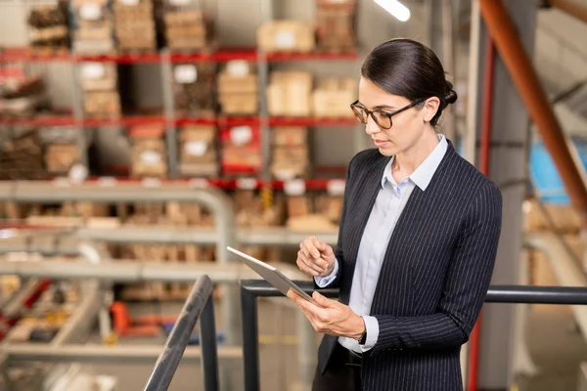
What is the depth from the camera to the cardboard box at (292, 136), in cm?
678.9
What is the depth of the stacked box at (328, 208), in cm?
700.4
